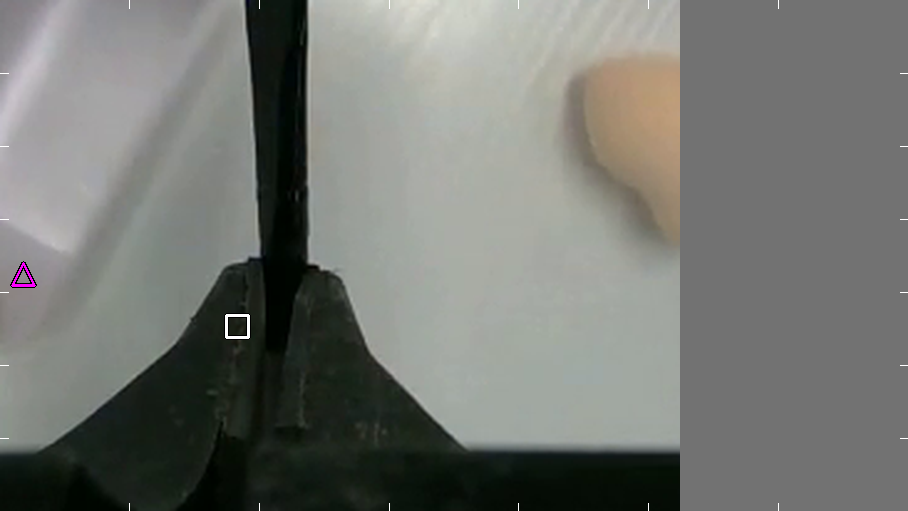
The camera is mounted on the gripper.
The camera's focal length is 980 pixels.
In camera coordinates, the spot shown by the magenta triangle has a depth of 24.2cm.
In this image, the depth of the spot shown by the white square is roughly 11.7cm.
